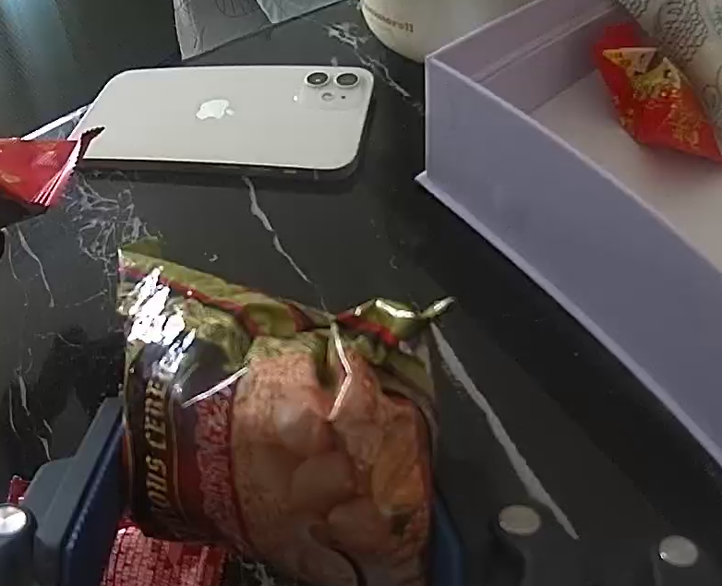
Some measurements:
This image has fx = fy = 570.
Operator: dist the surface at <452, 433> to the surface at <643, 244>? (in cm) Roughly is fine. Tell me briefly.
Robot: Measured in 3D, the distance from the surface at <452, 433> to the surface at <643, 244> is 8cm.
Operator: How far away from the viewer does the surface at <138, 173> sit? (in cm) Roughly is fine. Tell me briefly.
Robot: The camera is separated from the surface at <138, 173> by 24cm.
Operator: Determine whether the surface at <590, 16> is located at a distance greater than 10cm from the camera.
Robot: yes
